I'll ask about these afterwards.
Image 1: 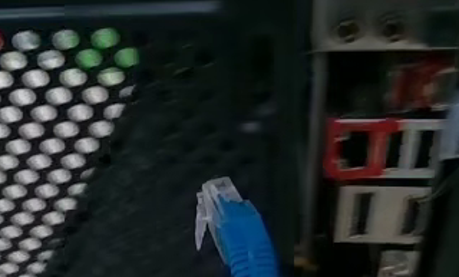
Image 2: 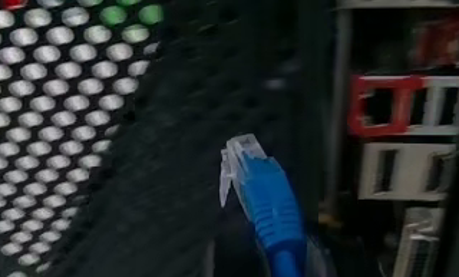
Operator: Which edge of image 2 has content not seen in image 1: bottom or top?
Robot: Bottom.
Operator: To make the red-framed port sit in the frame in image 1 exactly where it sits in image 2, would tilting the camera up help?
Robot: No.
